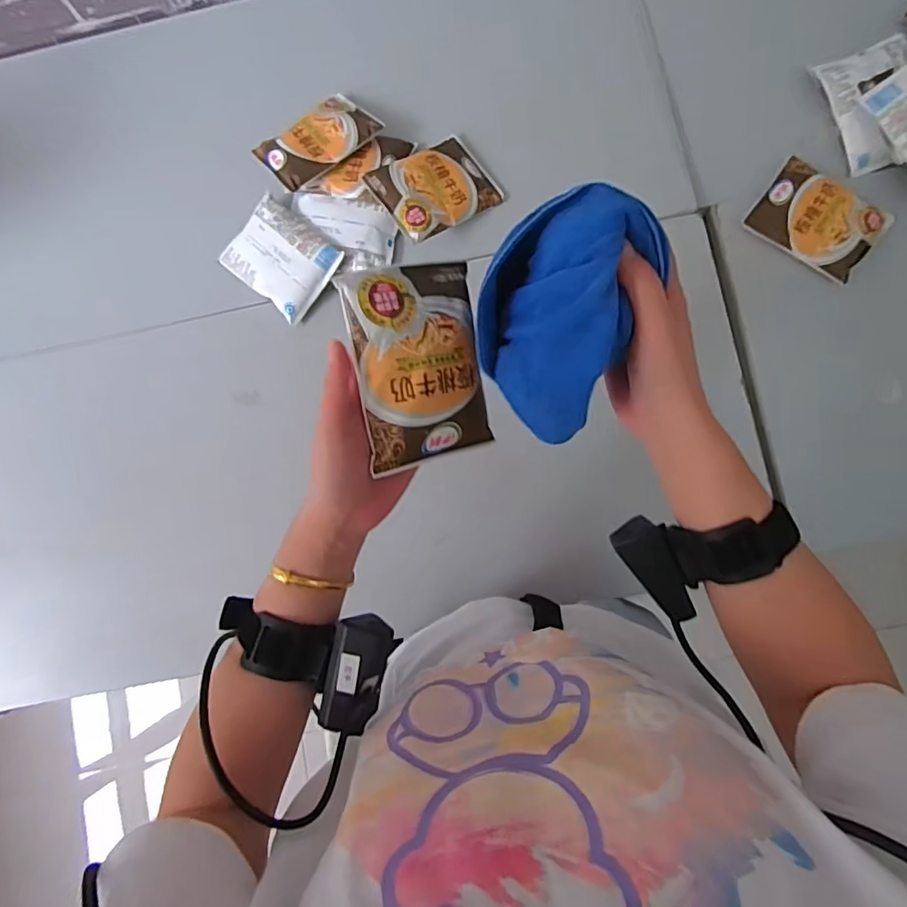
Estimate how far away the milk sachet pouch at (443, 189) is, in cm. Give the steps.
Edges: (387, 212), (483, 168)
Actual size ≈ 11.6 cm
Apparent size = √((483 − 387)² + (212 − 168)²) = 106 px
Focal length ≈ 540 px
Distance = focal length × actual size ÷ apparent size = 540 × 11.6 ÷ 106 = 59.1 cm
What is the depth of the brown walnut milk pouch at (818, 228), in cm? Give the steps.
Edges: (767, 188), (869, 251)
Actual size ≈ 12.9 cm
Apparent size = √((869 − 767)² + (251 − 188)²) = 120 px
Distance = focal length × actual size ÷ apparent size = 540 × 12.9 ÷ 120 = 58.0 cm
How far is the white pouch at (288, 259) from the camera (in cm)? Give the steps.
Edges: (239, 232), (321, 293)
Actual size ≈ 11.5 cm
Apparent size = √((321 − 239)² + (293 − 232)²) = 102 px
Distance = focal length × actual size ÷ apparent size = 540 × 11.5 ÷ 102 = 60.9 cm
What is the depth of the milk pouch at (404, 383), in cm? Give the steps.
Edges: (379, 268), (416, 466)
Actual size ≈ 13.4 cm
Apparent size = √((416 − 379)² + (466 − 268)²) = 201 px
Distance = focal length × actual size ÷ apparent size = 540 × 13.4 ÷ 201 = 36.0 cm
